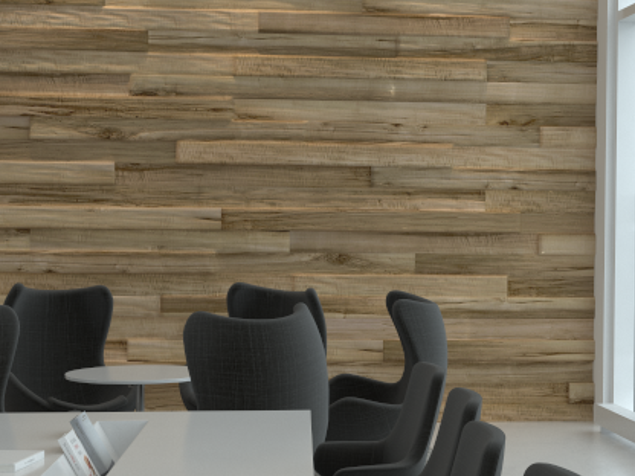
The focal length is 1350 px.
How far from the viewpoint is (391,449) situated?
5630 millimetres

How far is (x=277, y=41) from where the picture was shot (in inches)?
416

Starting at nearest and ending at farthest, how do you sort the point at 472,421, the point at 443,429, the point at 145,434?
the point at 472,421 → the point at 443,429 → the point at 145,434

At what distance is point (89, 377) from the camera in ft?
24.6

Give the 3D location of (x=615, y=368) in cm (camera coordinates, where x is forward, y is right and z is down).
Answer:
(1021, 229, 101)

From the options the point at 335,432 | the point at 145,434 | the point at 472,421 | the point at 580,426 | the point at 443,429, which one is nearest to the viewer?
the point at 472,421

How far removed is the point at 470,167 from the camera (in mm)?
10551

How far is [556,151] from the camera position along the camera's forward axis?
10532 millimetres

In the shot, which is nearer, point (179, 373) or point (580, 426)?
point (179, 373)

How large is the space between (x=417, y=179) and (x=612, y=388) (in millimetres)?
2219

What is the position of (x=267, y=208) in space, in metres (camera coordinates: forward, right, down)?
(10.57, -0.37, -0.23)

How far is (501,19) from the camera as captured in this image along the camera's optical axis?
10.5 meters

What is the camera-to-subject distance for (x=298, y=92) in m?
10.6

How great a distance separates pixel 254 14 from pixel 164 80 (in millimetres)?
849

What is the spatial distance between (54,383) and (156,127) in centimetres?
243

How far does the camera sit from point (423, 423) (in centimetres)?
523

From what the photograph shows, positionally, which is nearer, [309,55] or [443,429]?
[443,429]

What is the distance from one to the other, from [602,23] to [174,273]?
3.83m

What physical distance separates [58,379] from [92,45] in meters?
2.84

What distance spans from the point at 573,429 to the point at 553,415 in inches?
17.0

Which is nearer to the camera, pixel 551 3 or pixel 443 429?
pixel 443 429

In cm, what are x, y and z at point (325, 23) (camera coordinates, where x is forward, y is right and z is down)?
(1052, 7, -165)

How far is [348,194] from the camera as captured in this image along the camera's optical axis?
10562 mm
